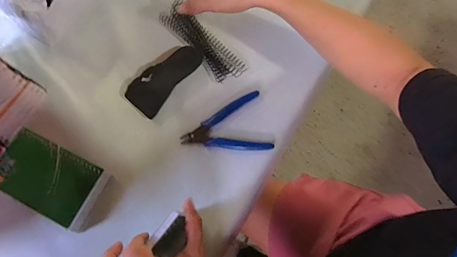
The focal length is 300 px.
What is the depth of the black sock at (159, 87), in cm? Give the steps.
Edge pixels: (196, 47), (140, 111)
Real span parallel to the image plane: about 12.7 cm
Apparent span = sqrt((196 - 140)^2 + (111 - 47)^2) = 85 px
Depth = focal length * real span / apparent span = 300 * 12.7 / 85 = 44.8 cm
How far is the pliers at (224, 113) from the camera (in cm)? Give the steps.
Edge pixels: (180, 143), (273, 143)
Real span parallel to the image plane: about 12.9 cm
Apparent span = 273 - 180 = 93 px
Depth = focal length * real span / apparent span = 300 * 12.9 / 93 = 41.6 cm
